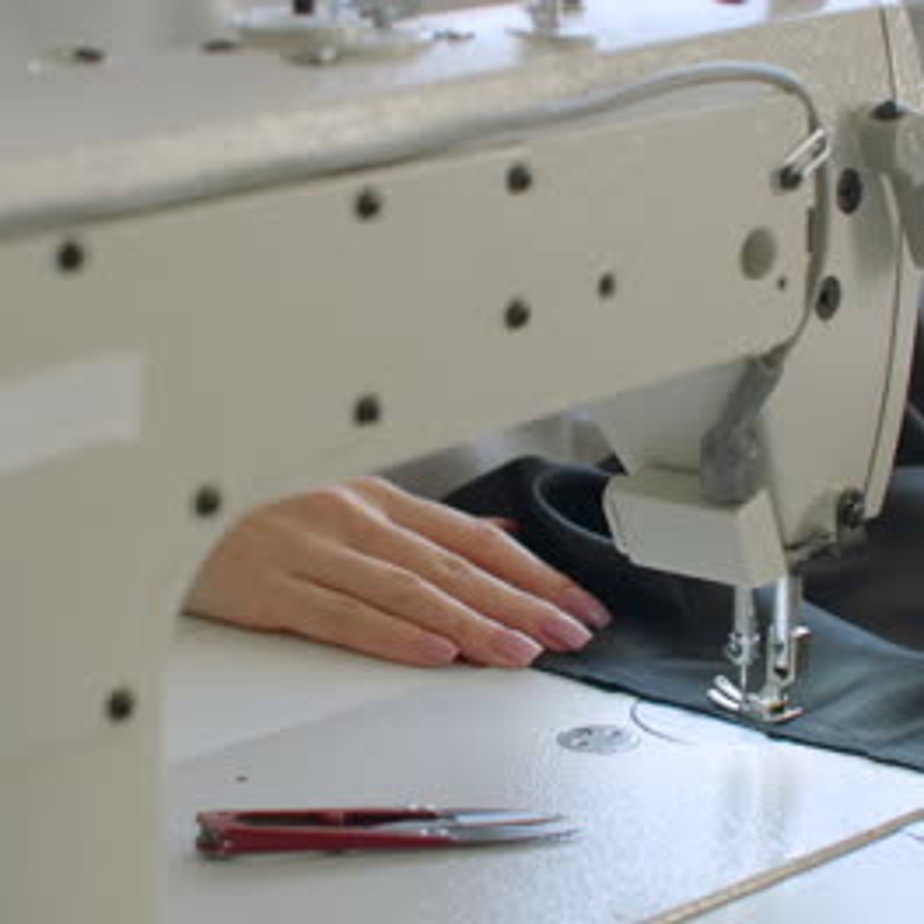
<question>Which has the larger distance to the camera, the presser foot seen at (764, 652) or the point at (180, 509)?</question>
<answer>the presser foot seen at (764, 652)</answer>
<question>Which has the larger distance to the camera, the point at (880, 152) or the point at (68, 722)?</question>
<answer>the point at (880, 152)</answer>
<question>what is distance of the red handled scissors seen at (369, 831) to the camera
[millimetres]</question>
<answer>926mm</answer>
